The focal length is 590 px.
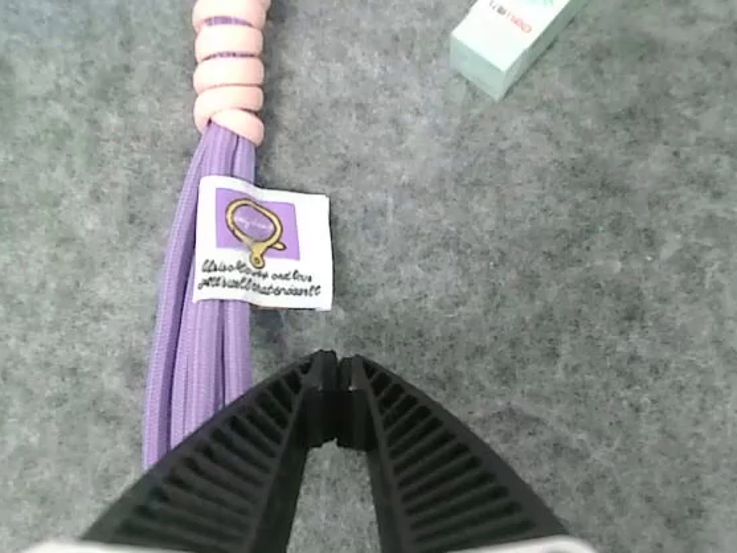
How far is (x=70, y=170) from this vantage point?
0.490ft

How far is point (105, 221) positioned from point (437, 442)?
3.84 inches

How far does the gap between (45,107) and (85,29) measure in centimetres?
2.3

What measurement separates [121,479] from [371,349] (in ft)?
0.21

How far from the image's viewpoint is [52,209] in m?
0.15

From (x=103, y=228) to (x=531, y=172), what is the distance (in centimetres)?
10.5

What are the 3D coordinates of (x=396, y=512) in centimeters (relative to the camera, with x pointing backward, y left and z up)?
(-8.5, -0.4, -3.4)

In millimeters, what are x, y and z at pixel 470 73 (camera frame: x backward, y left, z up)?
(-148, -25, 51)

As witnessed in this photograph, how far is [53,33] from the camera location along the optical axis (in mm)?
155

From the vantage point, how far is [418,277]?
0.14m

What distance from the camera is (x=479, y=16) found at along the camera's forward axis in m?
0.14

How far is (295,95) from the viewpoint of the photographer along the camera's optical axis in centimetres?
15.1

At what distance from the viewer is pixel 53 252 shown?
0.480ft

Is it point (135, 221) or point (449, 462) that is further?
point (135, 221)

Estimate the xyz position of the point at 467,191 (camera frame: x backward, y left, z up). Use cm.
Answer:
(-14.6, -2.4, 2.1)

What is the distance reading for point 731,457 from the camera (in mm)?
135

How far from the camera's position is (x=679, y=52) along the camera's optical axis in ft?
0.49

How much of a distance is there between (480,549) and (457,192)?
0.09 m

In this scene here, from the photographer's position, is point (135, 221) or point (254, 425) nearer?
point (254, 425)

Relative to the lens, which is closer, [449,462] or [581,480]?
[449,462]

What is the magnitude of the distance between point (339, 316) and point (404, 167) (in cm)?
4.0
